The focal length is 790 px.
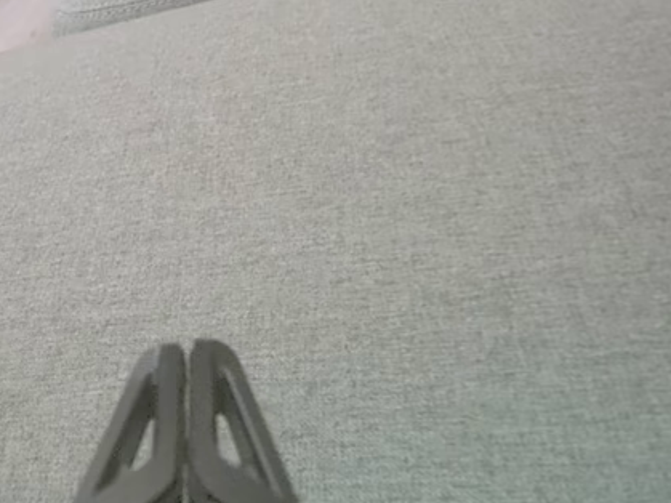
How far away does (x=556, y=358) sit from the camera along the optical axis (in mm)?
190

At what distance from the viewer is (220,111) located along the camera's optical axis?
29.6cm

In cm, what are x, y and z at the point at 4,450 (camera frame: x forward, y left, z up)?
(18.7, 8.3, -5.1)

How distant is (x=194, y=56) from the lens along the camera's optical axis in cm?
34.2

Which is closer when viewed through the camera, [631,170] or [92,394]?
[92,394]

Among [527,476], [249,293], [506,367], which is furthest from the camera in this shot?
[249,293]

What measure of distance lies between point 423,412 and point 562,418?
2.8 cm

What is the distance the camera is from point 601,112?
0.26m

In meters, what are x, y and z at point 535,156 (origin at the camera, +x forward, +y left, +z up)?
(0.246, -0.056, 0.027)

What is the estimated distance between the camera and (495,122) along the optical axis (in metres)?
0.26

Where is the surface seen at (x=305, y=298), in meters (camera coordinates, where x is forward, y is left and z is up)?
(0.212, 0.008, -0.013)

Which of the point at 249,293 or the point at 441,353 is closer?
the point at 441,353

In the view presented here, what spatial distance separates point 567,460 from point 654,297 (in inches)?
1.98

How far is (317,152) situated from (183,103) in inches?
2.90

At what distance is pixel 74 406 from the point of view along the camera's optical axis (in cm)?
19.4

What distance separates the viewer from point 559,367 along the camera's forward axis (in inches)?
7.40

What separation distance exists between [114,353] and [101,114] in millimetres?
139

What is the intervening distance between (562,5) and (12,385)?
0.800 ft

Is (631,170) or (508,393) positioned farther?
(631,170)

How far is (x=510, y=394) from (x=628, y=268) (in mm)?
48

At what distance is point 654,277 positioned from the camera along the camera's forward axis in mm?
205

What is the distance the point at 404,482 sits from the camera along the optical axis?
0.17 meters

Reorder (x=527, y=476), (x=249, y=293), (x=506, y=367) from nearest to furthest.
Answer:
(x=527, y=476) < (x=506, y=367) < (x=249, y=293)
